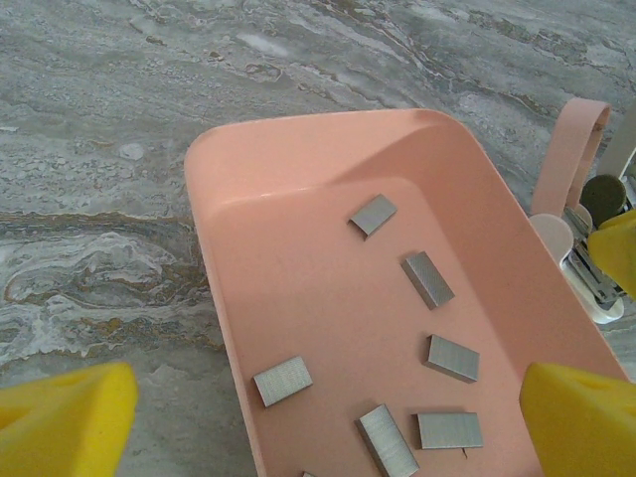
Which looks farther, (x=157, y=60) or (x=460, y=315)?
(x=157, y=60)

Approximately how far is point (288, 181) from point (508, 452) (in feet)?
0.490

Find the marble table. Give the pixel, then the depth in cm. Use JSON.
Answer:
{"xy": [99, 149], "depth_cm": 18.1}

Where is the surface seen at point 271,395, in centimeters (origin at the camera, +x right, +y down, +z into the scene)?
(-1.9, 5.7, 14.1)

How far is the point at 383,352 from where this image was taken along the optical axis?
0.165m

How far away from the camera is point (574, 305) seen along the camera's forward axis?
149mm

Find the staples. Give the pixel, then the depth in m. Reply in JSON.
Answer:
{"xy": [429, 279], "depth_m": 0.183}

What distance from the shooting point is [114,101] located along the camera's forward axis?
0.641ft

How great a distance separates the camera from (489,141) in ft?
0.834

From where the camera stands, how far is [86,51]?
0.680 ft

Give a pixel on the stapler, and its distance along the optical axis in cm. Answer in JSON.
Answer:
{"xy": [552, 237], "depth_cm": 19.3}

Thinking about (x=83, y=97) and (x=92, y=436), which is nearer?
(x=92, y=436)

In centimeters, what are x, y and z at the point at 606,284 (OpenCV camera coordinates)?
(14.4, 2.3, 19.6)

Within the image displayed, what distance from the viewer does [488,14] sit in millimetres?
339

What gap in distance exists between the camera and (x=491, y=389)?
0.168 m

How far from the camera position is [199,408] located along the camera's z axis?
0.140m

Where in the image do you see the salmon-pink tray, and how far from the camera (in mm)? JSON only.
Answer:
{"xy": [298, 159], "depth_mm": 176}

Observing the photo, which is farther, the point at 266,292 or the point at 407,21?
the point at 407,21

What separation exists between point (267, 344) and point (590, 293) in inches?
6.38

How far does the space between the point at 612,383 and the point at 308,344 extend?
0.343 ft

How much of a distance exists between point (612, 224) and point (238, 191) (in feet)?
0.588
